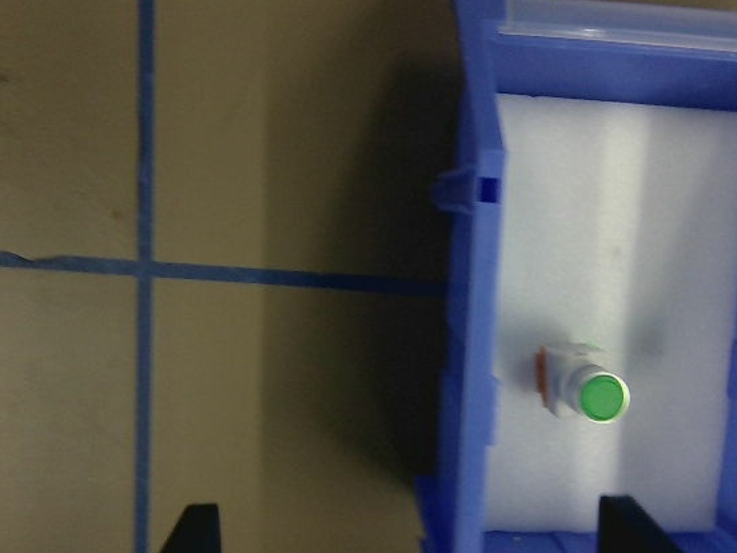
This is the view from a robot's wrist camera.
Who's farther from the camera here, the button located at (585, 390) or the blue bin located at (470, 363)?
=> the button
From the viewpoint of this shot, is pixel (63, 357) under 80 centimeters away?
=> yes
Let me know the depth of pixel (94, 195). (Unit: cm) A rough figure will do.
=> ~39 centimeters
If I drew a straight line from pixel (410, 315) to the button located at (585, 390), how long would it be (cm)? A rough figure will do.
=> ~12 centimeters
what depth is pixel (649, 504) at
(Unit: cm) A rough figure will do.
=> ~42 centimeters
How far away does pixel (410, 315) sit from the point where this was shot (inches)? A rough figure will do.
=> ~16 inches
